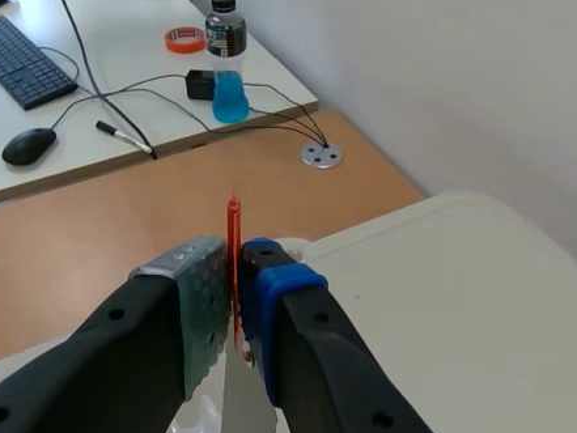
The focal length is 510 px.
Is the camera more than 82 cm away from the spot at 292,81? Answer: Yep.
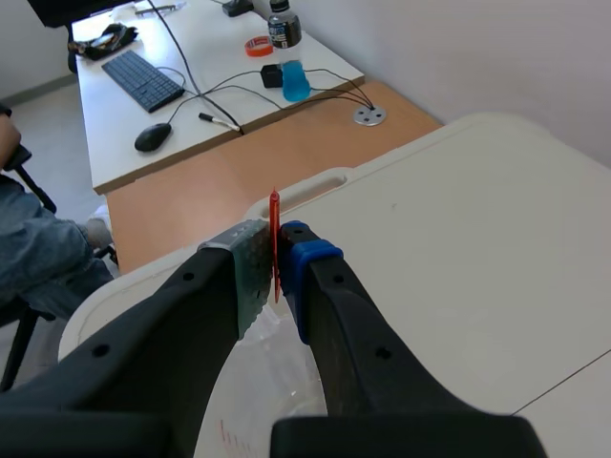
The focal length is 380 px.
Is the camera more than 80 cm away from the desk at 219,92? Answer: Yep.
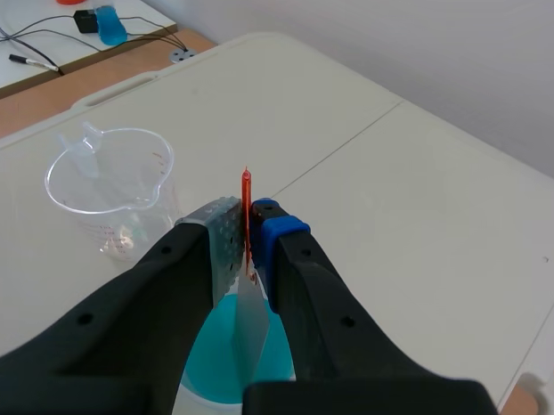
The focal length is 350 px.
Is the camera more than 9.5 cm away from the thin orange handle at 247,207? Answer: Yep.
